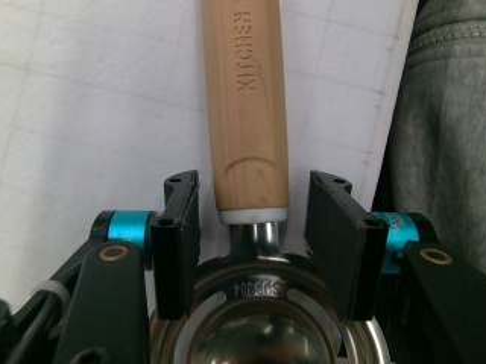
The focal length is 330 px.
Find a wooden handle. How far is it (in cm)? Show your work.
Pixel: (242, 37)
Edge pixels: (208, 112), (284, 107)
Size in the image = √((284 - 208)² + (112 - 107)²) = 76 px
Physical size ≈ 2.1 cm
Depth = focal length · physical size / size in the image = 330 · 2.1 / 76 = 9.1 cm
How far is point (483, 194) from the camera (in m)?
0.129
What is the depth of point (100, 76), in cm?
11.2
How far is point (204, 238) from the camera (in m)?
0.099
